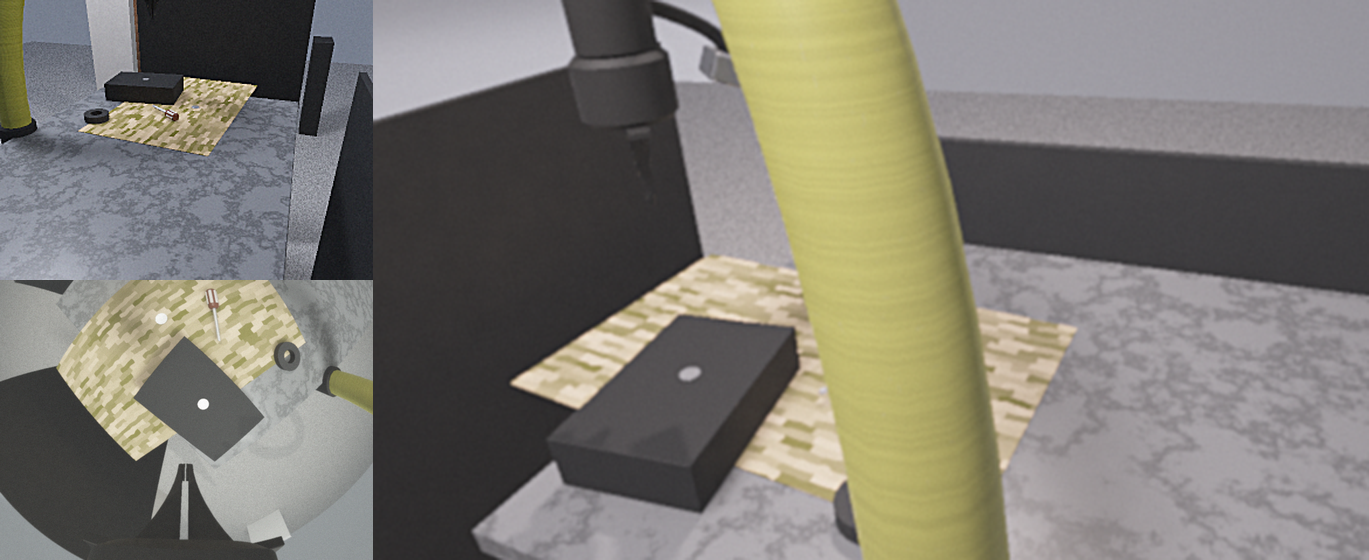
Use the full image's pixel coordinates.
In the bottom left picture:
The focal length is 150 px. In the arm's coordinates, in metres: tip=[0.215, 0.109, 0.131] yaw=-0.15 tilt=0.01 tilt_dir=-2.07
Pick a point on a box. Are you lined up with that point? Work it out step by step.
Box: at (183, 395)
Where the gripper would land: (187, 401)
Gap right in the picture ≈ -0.007 m
Gap up in the picture ≈ 0.012 m
Picture right, in the arm's axes = (cos(yaw), sin(yaw)) = (cos(-0.15), sin(-0.15)) = (0.989, -0.149)
Picture up, in the arm's axes = (-sin(yaw), cos(yaw)) = (0.149, 0.989)
Move = gap right * picture right + gap up * picture up = -0.007 * (0.989, -0.149) + 0.012 * (0.149, 0.989) = (-0.005, 0.013) m
Goal = tip + move = (0.215, 0.109) + (-0.005, 0.013) = (0.210, 0.122) m
Length of the move = sqrt((-0.005)^2 + 0.013^2) = 0.014 m
Lined up (within 0.02 m)? 0.014 < 0.02, so yes
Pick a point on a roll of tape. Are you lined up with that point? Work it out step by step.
Roll of tape: at (293, 356)
Where the gripper would land: (187, 401)
Gap right in the picture ≈ 0.239 m
Gap up in the picture ≈ 0.113 m
Picture right, in the arm's axes = (cos(yaw), sin(yaw)) = (cos(-0.15), sin(-0.15)) = (0.989, -0.149)
Picture up, in the arm's axes = (-sin(yaw), cos(yaw)) = (0.149, 0.989)
Move = gap right * picture right + gap up * picture up = 0.239 * (0.989, -0.149) + 0.113 * (0.149, 0.989) = (0.253, 0.076) m
Goal = tip + move = (0.215, 0.109) + (0.253, 0.076) = (0.468, 0.185) m
Length of the move = sqrt(0.253^2 + 0.076^2) = 0.264 m
Lined up (within 0.02 m)? 0.264 >= 0.02, so no
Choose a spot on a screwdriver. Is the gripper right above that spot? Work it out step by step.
Screwdriver: at (213, 306)
Where the gripper would land: (187, 401)
Gap right in the picture ≈ 0.045 m
Gap up in the picture ≈ 0.186 m
Picture right, in the arm's axes = (cos(yaw), sin(yaw)) = (cos(-0.15), sin(-0.15)) = (0.989, -0.149)
Picture up, in the arm's axes = (-sin(yaw), cos(yaw)) = (0.149, 0.989)
Move = gap right * picture right + gap up * picture up = 0.045 * (0.989, -0.149) + 0.186 * (0.149, 0.989) = (0.072, 0.177) m
Goal = tip + move = (0.215, 0.109) + (0.072, 0.177) = (0.287, 0.286) m
Length of the move = sqrt(0.072^2 + 0.177^2) = 0.191 m
Lined up (within 0.02 m)? 0.191 >= 0.02, so no
